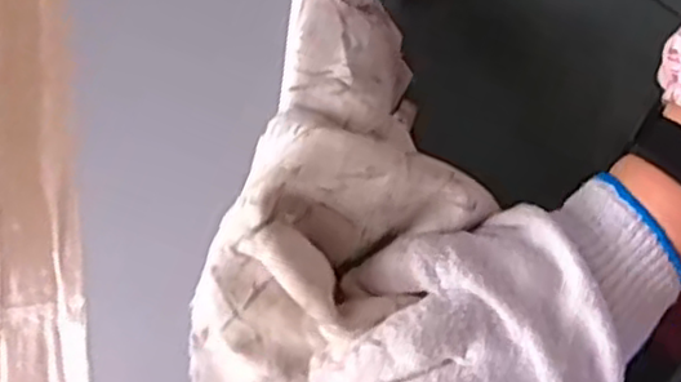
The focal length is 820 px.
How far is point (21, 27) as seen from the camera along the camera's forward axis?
0.413 m

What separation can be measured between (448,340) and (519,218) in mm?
62

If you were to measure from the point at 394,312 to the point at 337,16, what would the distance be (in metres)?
0.130

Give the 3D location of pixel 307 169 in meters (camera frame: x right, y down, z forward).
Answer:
(-0.010, -0.008, 0.302)

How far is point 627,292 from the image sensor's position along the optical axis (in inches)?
12.94

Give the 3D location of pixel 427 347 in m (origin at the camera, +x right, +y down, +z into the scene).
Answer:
(0.033, 0.056, 0.302)

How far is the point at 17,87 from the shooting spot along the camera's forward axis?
16.12 inches

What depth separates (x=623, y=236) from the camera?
330 mm

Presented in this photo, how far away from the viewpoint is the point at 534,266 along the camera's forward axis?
31.9 cm

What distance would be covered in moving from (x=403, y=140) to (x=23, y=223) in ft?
0.565

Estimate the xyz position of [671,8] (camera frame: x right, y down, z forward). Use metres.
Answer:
(0.492, -0.270, 1.140)

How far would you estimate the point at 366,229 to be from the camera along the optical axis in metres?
0.326

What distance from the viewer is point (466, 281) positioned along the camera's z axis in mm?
314

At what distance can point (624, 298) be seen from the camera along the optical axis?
329 mm

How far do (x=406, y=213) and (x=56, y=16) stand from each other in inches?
7.94

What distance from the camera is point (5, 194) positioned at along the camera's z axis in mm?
401

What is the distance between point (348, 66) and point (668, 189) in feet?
0.481

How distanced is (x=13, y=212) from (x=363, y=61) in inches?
6.69
